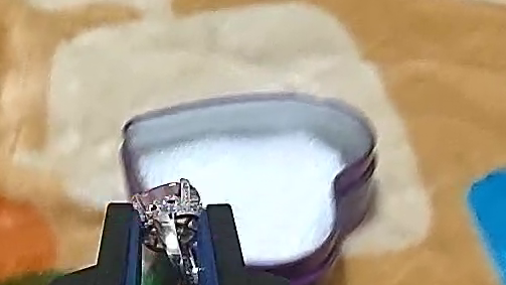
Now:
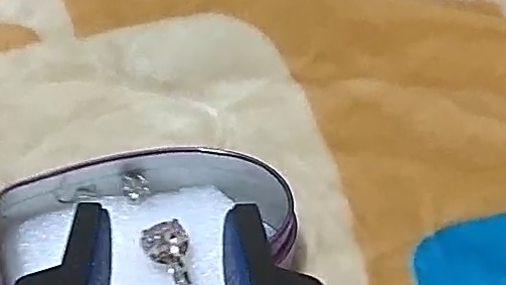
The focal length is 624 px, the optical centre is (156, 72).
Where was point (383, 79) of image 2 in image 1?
[439, 60]
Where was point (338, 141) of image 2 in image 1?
[404, 105]
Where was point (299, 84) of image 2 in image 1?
[369, 61]
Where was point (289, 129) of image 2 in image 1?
[362, 95]
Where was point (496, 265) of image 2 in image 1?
out of view
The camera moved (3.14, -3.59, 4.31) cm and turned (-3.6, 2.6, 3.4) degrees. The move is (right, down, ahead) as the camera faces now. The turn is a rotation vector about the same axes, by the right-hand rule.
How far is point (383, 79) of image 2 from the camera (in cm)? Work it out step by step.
Same point in image 1: (439, 60)
Lens distortion: too large to triangulate
Depth by eye: about 25.7 cm
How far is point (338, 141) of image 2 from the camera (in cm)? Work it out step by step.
Same point in image 1: (404, 105)
Lens distortion: too large to triangulate
Depth by eye: about 23.7 cm
